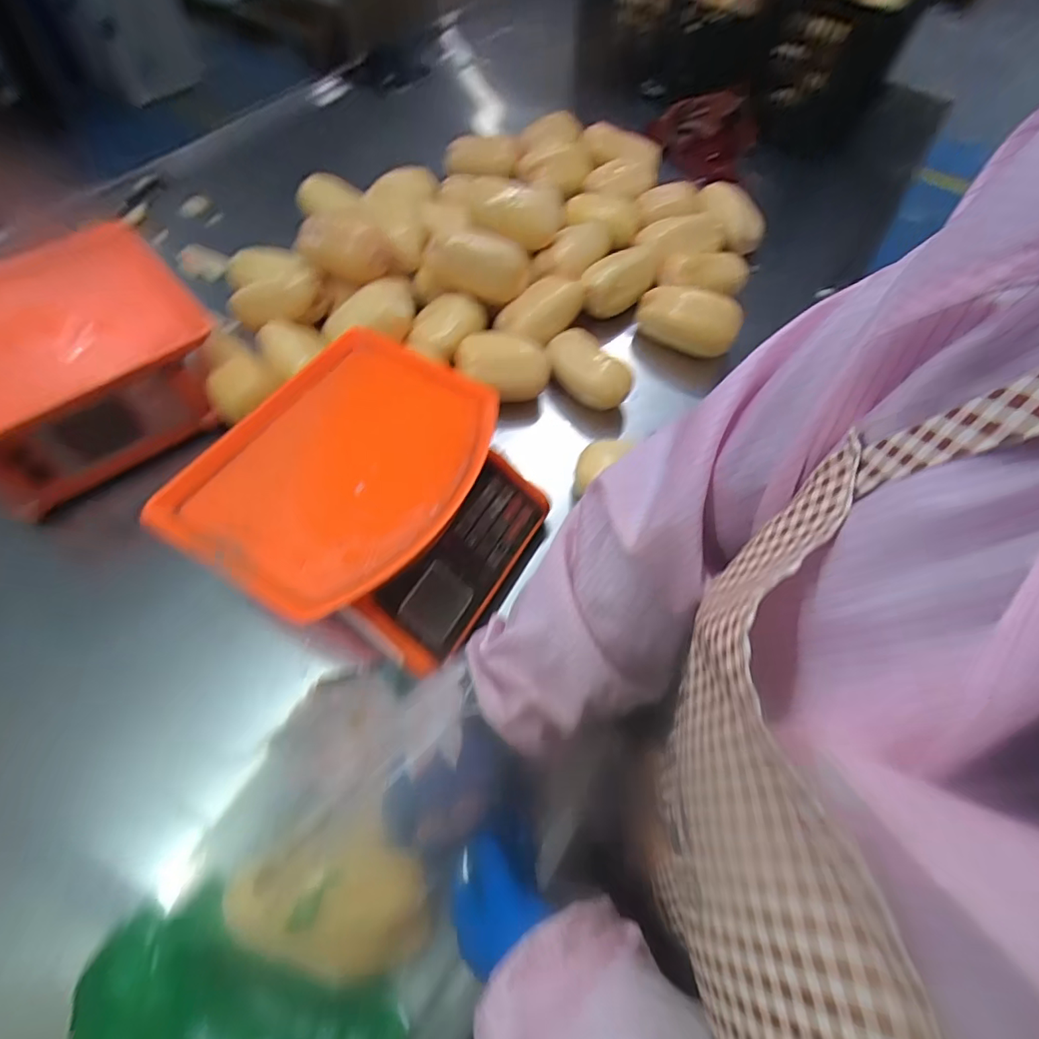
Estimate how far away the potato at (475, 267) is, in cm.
69.9
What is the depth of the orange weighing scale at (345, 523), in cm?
52.7
